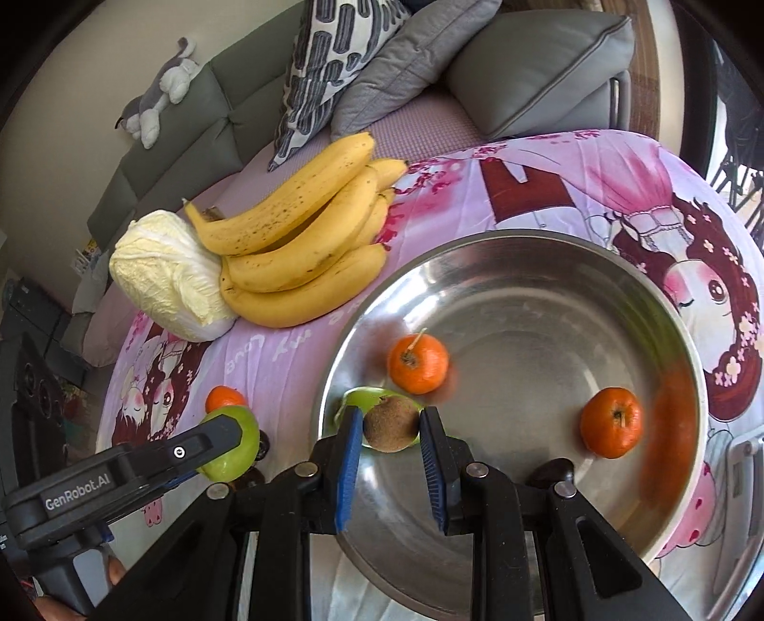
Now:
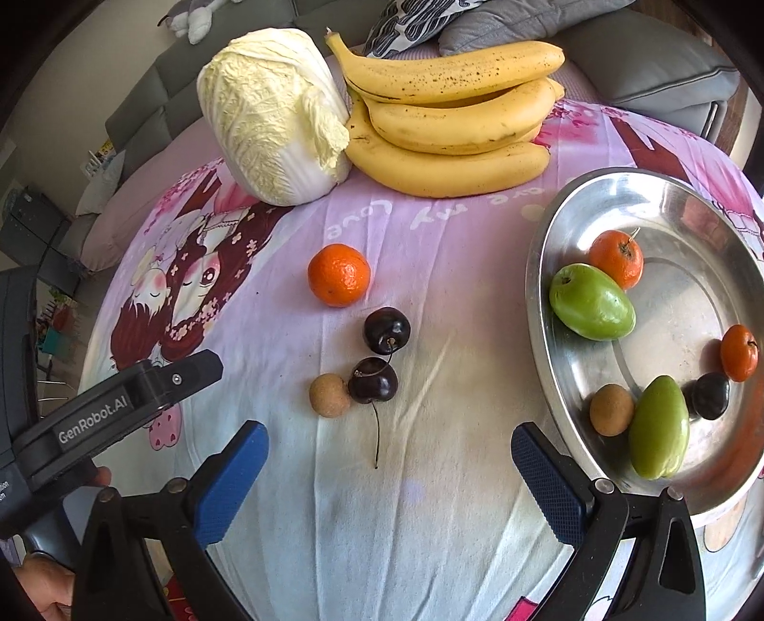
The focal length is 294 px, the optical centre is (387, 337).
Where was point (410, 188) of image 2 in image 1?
[271, 323]
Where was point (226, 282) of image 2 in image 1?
[177, 404]
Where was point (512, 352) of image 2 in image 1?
hidden
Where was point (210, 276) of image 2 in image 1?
[168, 399]
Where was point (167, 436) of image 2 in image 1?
[155, 516]
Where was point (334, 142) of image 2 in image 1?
[198, 311]
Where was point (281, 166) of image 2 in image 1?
[183, 324]
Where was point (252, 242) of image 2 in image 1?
[190, 372]
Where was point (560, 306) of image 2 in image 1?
hidden
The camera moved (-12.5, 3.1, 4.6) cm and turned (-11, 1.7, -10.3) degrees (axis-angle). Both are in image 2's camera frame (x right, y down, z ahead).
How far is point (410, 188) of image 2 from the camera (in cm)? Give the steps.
Match in image 1: (271, 323)
Lens distortion: too large to triangulate
Depth by eye ~ 19.9 cm
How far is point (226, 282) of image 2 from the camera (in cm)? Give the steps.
Match in image 1: (177, 404)
Lens distortion: too large to triangulate
Depth by eye ~ 24.0 cm
